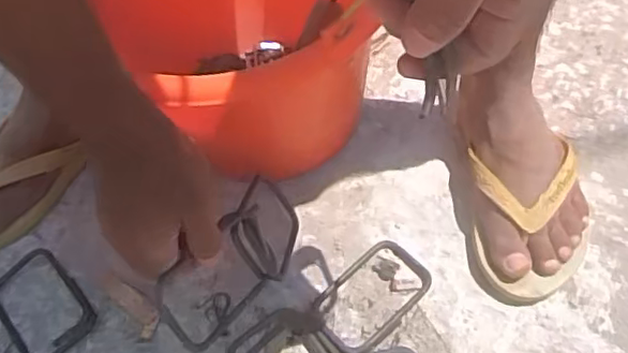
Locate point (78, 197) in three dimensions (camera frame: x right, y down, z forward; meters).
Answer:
(-0.228, 0.021, 0.647)

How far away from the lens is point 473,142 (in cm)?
57.9

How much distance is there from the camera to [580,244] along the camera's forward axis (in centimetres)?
53.5

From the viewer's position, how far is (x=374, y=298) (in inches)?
21.61

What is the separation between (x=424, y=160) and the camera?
622mm

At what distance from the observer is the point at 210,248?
0.447 meters

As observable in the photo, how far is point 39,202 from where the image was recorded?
2.080 ft

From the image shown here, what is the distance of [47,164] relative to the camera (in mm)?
633

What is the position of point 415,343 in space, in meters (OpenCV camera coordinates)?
(0.084, 0.136, 0.521)

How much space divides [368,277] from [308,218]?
0.082m

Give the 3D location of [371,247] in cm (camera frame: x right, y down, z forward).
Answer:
(5.3, 6.4, 57.6)

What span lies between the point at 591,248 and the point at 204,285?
0.341m

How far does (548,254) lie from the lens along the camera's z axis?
52.1 centimetres

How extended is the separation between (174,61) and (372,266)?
0.290 m

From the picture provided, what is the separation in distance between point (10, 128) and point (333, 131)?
0.314 meters

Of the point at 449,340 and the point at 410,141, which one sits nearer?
the point at 449,340

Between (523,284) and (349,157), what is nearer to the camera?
(523,284)

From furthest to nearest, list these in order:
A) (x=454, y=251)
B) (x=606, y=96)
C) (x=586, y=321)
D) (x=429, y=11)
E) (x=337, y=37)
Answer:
(x=606, y=96), (x=454, y=251), (x=586, y=321), (x=337, y=37), (x=429, y=11)

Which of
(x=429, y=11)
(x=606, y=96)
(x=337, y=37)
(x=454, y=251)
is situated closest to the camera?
(x=429, y=11)

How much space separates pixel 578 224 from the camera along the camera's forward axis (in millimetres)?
534

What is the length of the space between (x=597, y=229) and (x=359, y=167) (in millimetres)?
228

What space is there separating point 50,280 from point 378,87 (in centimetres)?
37.4

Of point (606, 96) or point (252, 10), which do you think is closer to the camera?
point (606, 96)
